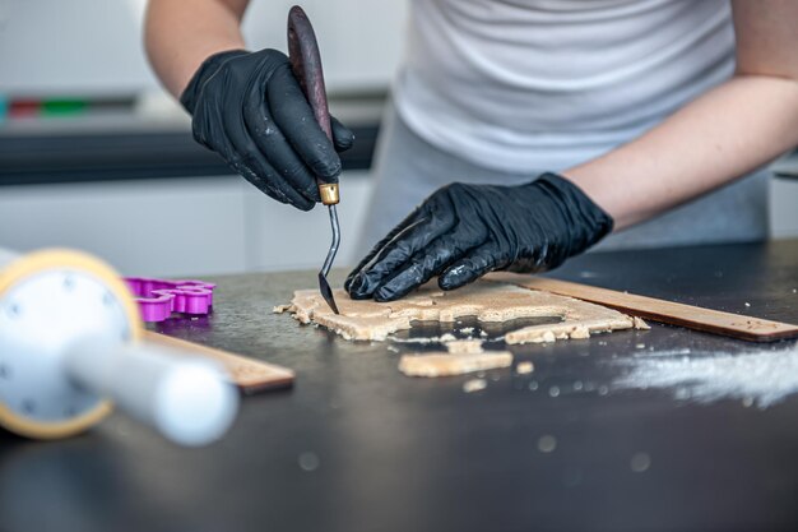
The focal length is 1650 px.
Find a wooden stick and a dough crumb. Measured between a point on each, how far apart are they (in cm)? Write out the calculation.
Wooden stick: pixel (232, 362), depth ~ 93.8 cm
Dough crumb: pixel (453, 362), depth ~ 93.3 cm
Difference across the image ~ 12.5 cm
Depth difference = 93.8 - 93.3 = 0.5 cm
Total distance = sqrt(difference across the image**2 + depth difference**2) = sqrt(12.5**2 + 0.5**2) = 12.5 cm
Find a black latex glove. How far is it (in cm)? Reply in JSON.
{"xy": [479, 237], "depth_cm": 115.5}
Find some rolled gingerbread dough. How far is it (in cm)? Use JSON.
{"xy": [455, 308], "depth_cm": 108.3}
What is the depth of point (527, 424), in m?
0.85
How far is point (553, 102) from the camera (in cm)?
147.0
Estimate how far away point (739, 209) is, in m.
1.50
